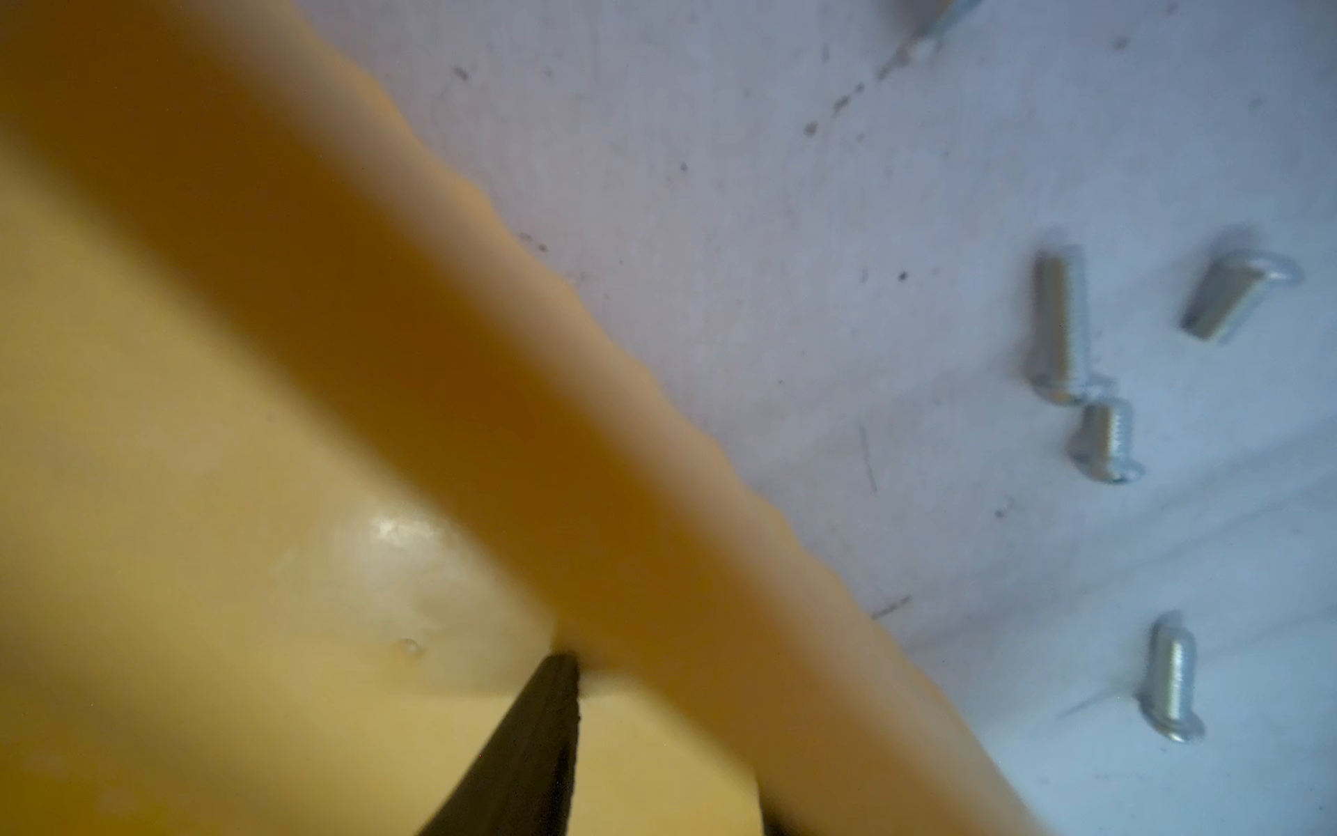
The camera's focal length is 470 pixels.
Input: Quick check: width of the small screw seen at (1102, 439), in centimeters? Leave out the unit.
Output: 1.2
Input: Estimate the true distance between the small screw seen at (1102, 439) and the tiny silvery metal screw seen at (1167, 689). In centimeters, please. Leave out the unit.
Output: 6.5
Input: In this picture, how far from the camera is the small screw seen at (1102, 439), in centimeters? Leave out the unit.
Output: 9.0
